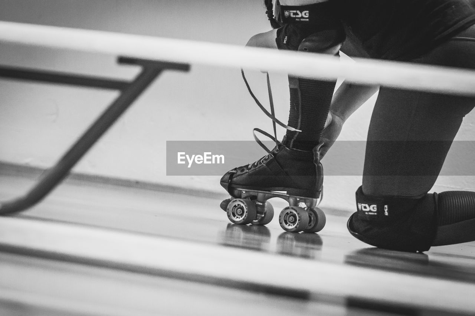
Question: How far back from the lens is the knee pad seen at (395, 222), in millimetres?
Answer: The depth is 1430 millimetres.

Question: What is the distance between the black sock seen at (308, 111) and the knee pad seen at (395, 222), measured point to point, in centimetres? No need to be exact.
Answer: I'd say 38 centimetres.

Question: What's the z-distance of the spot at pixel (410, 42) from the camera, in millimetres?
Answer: Depth: 1387 millimetres.

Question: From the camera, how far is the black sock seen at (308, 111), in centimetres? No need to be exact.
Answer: Close to 157 centimetres.

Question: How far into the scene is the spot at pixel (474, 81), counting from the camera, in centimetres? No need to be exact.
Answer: It's 96 centimetres away.

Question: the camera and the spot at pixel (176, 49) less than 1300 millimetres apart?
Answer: yes

